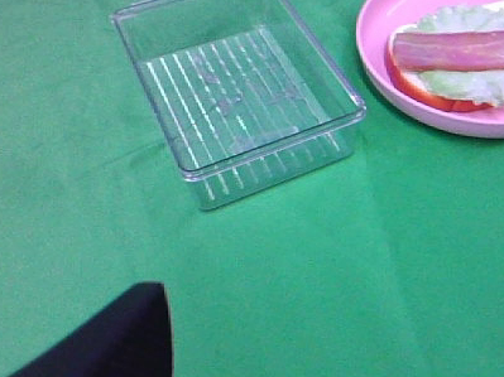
The depth of the bacon strip near (470, 51) is 19.6 in.
The separation between the fingertips and the green cloth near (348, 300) measures 10.9 in.
Relative to the gripper, the bacon strip near (470, 51) is on the right.
